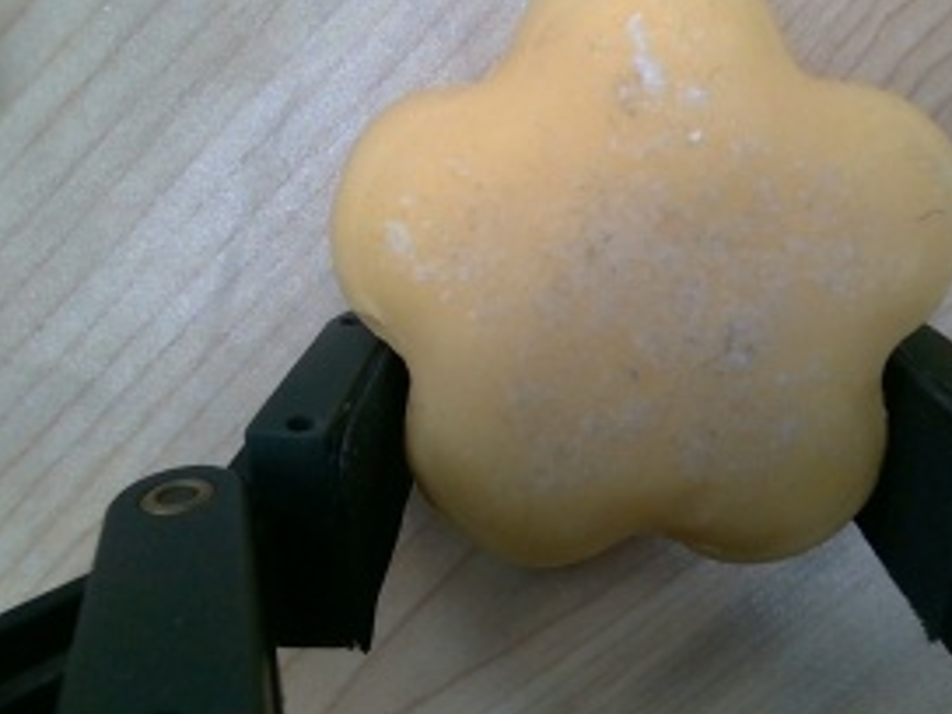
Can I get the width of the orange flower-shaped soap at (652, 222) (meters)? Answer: 0.059
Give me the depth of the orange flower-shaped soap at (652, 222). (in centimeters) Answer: 6.9
